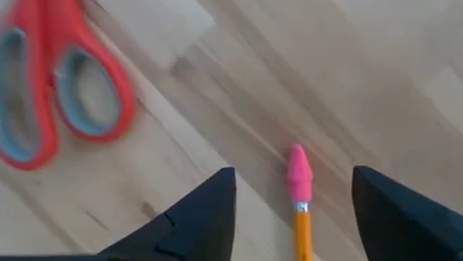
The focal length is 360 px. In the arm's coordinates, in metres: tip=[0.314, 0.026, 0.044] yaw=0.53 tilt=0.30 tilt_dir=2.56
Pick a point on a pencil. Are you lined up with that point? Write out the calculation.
Pencil: at (299, 178)
Where the gripper would land: (306, 149)
Offset right in the picture ~ -0.004 m
Offset up in the picture ~ -0.013 m
Picture right, in the arm's axes = (cos(yaw), sin(yaw)) = (cos(0.53), sin(0.53)) = (0.863, 0.506)
Picture up, in the arm's axes = (-sin(yaw), cos(yaw)) = (-0.506, 0.863)
Move = offset right * picture right + offset up * picture up = -0.004 * (0.863, 0.506) + (-0.013) * (-0.506, 0.863) = (0.003, -0.013) m
Goal = tip + move = (0.314, 0.026) + (0.003, -0.013) = (0.317, 0.013) m
Length of the move = sqrt(0.003**2 + (-0.013)**2) = 0.013 m
Lined up (within 0.02 m)? 0.013 < 0.02, so yes
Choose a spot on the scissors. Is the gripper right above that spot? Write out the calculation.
Scissors: at (46, 41)
Where the gripper would land: (306, 149)
Offset right in the picture ~ -0.124 m
Offset up in the picture ~ 0.051 m
Picture right, in the arm's axes = (cos(yaw), sin(yaw)) = (cos(0.53), sin(0.53)) = (0.863, 0.506)
Picture up, in the arm's axes = (-sin(yaw), cos(yaw)) = (-0.506, 0.863)
Move = offset right * picture right + offset up * picture up = -0.124 * (0.863, 0.506) + 0.051 * (-0.506, 0.863) = (-0.133, -0.019) m
Goal = tip + move = (0.314, 0.026) + (-0.133, -0.019) = (0.181, 0.007) m
Length of the move = sqrt((-0.133)**2 + (-0.019)**2) = 0.134 m
Lined up (within 0.02 m)? 0.134 >= 0.02, so no
